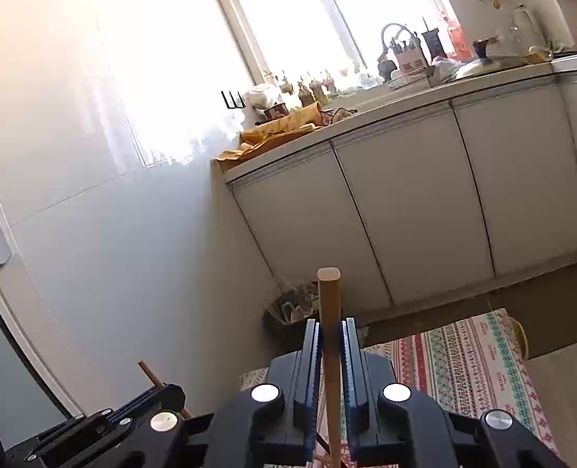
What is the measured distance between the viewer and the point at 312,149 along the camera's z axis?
103.1 centimetres

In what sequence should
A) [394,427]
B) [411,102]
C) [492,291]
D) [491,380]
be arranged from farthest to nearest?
[492,291] → [411,102] → [491,380] → [394,427]

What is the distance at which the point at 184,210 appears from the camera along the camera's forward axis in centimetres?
91.5

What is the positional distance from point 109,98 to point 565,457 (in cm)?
142.0

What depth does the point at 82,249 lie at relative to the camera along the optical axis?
0.575 meters

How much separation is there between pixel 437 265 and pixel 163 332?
2.932 ft

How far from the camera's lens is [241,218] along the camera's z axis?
1.186 m

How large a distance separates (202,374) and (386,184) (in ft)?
2.563

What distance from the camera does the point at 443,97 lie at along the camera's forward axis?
0.839 meters

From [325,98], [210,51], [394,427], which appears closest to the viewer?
[394,427]

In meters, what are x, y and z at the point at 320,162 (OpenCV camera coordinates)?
(0.101, -0.233, 1.039)

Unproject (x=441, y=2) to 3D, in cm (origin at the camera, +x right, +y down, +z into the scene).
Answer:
(68.6, -114.5, 115.7)

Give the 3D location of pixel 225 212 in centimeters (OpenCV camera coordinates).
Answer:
(-21.5, -7.4, 110.2)

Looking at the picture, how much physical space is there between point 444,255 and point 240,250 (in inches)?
27.65

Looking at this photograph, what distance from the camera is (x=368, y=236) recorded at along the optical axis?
42.75 inches

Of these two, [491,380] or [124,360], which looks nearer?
[491,380]

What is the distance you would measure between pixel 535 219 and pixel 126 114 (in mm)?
1317

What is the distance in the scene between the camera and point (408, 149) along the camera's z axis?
37.04 inches

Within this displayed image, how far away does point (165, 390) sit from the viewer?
179 millimetres

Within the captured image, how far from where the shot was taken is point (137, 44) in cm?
85.8

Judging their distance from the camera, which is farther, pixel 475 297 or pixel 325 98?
pixel 325 98

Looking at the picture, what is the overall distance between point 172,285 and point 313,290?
1.745 feet

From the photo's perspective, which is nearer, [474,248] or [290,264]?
[474,248]
